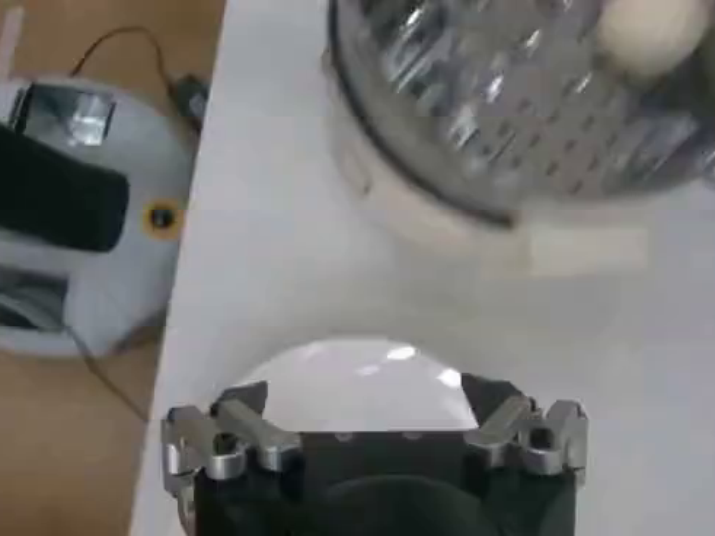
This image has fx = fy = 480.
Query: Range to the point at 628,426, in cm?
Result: It's 48.0 centimeters away.
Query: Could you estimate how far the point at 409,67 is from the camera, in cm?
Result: That's 35.6 centimeters.
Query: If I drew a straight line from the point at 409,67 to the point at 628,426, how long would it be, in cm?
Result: Straight line: 40.6 centimeters.
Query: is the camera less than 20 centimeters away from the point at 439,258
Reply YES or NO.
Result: NO
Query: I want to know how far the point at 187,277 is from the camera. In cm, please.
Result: It's about 45.4 centimeters away.
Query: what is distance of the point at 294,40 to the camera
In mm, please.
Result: Somewhere near 514 millimeters.
